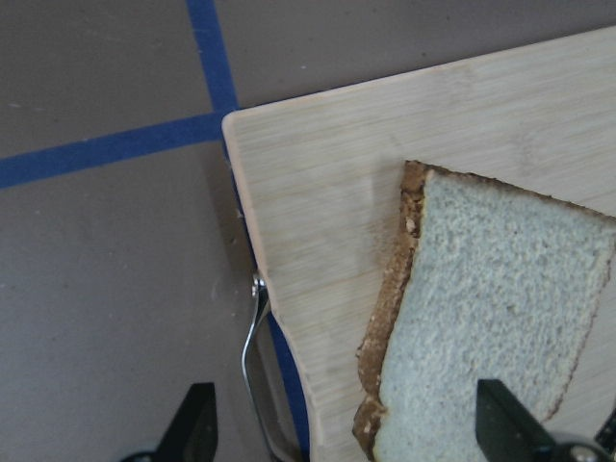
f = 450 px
please estimate depth for pixel <92, 50>
Measure in millimeters. -> 157 millimetres
depth from camera for pixel <73, 71>
Measure in millimeters. -> 156 millimetres
I'm wondering how far pixel <571, 327> is from pixel <73, 71>. Measure in millimeters. -> 229 millimetres
Distance between pixel <92, 50> and pixel <170, 292> please
Measure in millimeters. -> 93 millimetres
